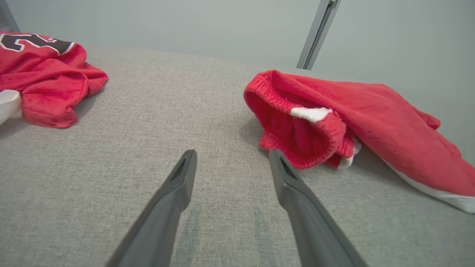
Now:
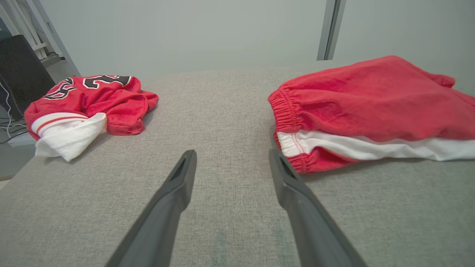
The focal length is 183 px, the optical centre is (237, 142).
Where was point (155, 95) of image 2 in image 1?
[103, 74]
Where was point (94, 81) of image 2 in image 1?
[17, 41]
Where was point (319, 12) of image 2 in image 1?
[308, 17]
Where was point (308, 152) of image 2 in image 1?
hidden
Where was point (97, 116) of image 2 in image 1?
[5, 95]
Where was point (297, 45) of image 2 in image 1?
[281, 46]
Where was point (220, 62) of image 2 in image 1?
[196, 46]
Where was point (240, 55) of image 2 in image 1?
[220, 43]
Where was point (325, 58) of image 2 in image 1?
[304, 67]
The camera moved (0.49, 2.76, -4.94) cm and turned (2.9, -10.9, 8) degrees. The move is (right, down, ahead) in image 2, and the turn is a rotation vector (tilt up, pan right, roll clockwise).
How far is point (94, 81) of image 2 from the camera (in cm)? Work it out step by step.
Same point in image 1: (17, 41)
Lens distortion: too large to triangulate
Estimated depth: about 31.2 cm
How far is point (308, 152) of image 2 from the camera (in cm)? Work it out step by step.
Same point in image 1: hidden, so can't triangulate
Estimated depth: about 15.4 cm
